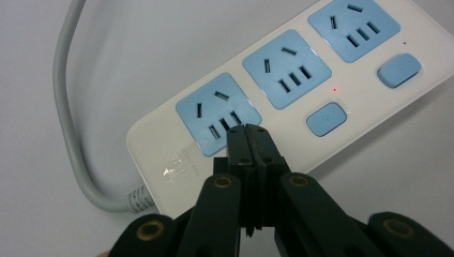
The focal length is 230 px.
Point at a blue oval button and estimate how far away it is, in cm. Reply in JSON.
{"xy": [326, 114], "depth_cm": 11.3}
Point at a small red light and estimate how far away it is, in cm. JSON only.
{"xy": [334, 89], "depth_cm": 11.5}
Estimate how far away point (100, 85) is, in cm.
16.9
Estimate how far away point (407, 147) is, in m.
0.133
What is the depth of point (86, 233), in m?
0.145
